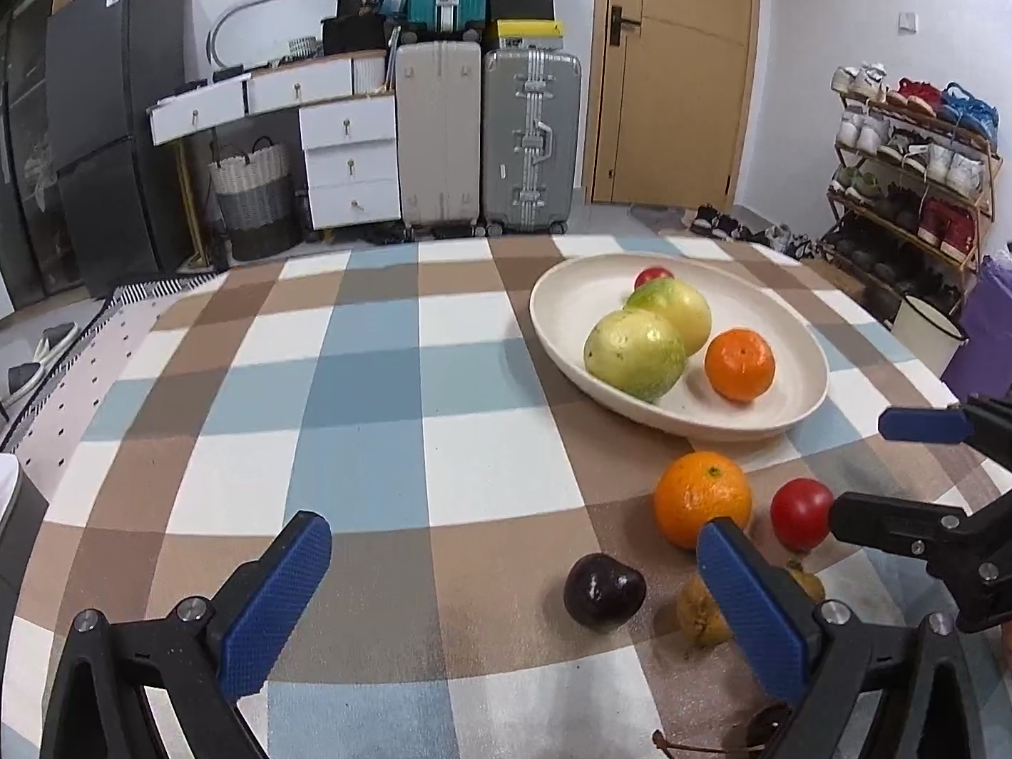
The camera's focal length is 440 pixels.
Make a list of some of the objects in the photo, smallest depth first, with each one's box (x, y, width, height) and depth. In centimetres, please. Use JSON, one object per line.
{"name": "red cherry tomato", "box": [770, 478, 64, 75], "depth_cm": 14.7}
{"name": "orange fruit", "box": [653, 452, 99, 98], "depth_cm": 14.8}
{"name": "orange fruit", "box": [705, 328, 70, 75], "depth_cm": 21.2}
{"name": "white round plate", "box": [530, 254, 299, 187], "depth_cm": 29.1}
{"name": "white drawer cabinet", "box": [150, 77, 95, 68], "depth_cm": 100.5}
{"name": "white drawer cabinet", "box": [247, 58, 106, 56], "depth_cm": 109.9}
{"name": "silver suitcase", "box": [396, 42, 85, 188], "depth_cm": 121.9}
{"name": "white drawer cabinet", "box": [300, 95, 97, 56], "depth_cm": 123.8}
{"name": "silver suitcase", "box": [483, 49, 98, 186], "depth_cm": 129.4}
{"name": "white drawer cabinet", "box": [305, 141, 92, 47], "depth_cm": 135.5}
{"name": "white drawer cabinet", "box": [309, 178, 92, 51], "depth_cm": 143.6}

